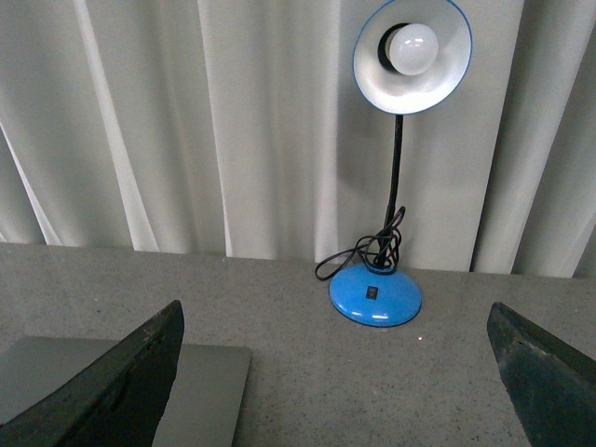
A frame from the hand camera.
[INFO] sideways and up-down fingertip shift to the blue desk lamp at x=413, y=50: 0.104 metres to the right / 0.039 metres up
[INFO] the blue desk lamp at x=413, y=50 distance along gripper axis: 0.328 metres
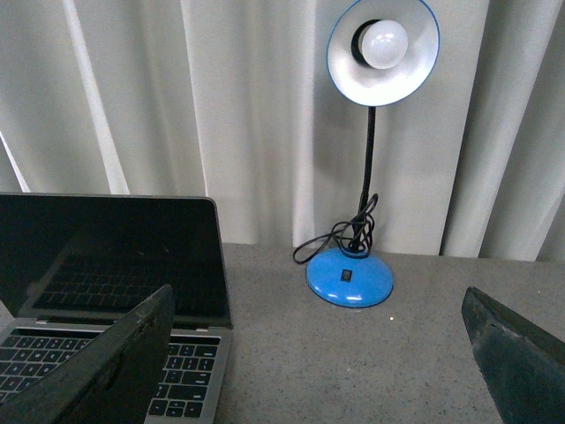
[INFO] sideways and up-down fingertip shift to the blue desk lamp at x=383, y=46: 0.096 metres to the right / 0.041 metres up
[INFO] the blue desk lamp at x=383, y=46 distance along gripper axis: 0.329 metres
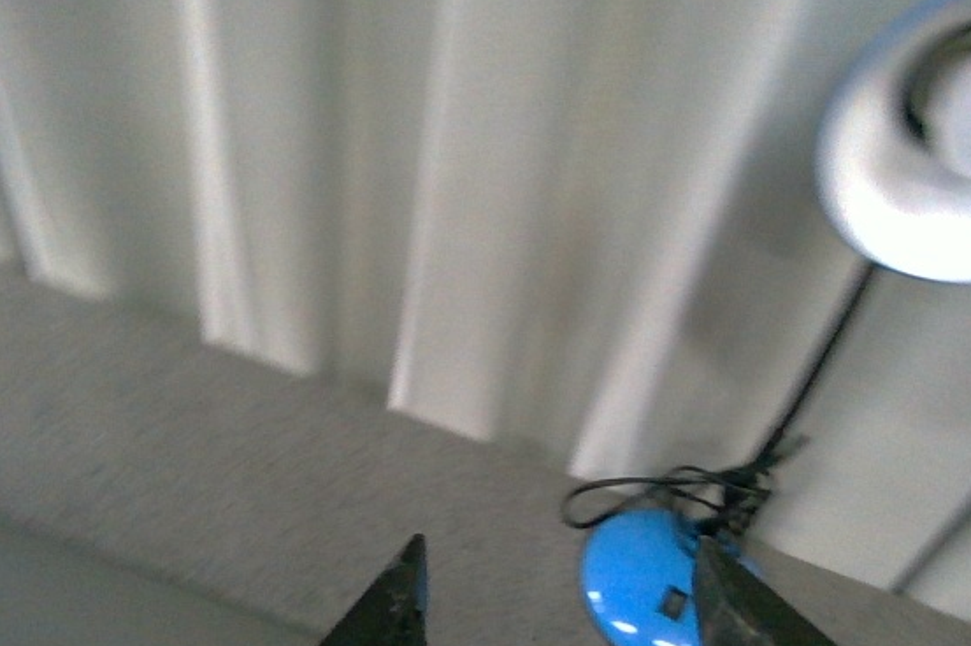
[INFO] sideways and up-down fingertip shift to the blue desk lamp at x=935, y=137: 0.157 metres to the right / 0.024 metres up
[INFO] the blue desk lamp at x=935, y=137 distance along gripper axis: 0.195 metres
